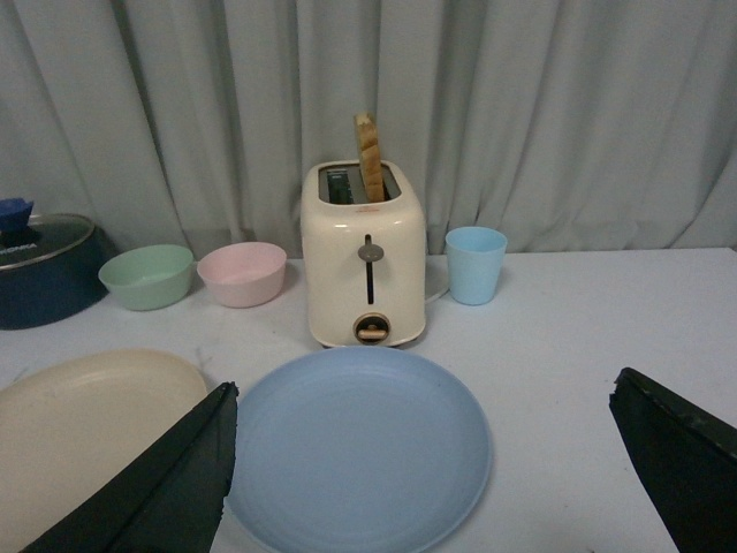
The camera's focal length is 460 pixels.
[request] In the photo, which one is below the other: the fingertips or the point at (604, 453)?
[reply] In the photo, the point at (604, 453) is below the fingertips.
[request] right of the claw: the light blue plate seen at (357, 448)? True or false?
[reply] false
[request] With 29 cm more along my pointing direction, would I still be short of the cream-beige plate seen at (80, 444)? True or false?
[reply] false
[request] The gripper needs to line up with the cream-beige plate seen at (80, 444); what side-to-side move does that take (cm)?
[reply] It comes to 27.5 cm left.
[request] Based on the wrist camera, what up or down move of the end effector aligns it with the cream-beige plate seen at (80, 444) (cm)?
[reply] 26.9 cm down in the wrist view.
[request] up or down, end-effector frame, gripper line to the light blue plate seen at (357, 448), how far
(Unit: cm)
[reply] Offset is 26.2 cm down.
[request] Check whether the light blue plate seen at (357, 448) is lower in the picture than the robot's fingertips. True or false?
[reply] True.
